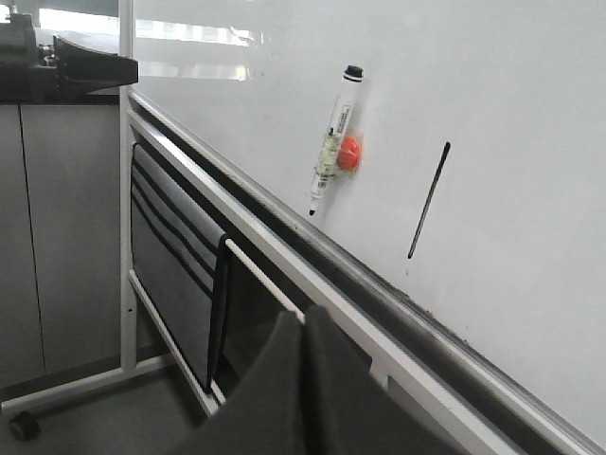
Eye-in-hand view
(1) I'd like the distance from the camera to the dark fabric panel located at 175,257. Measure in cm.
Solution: 80.0 centimeters
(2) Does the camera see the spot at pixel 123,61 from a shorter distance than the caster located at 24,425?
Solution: Yes
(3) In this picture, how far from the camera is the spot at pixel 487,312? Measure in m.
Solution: 0.307 meters
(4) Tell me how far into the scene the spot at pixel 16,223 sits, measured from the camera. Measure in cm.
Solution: 95.2 centimeters
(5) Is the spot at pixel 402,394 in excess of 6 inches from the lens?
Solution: Yes
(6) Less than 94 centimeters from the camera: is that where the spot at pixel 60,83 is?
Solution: Yes
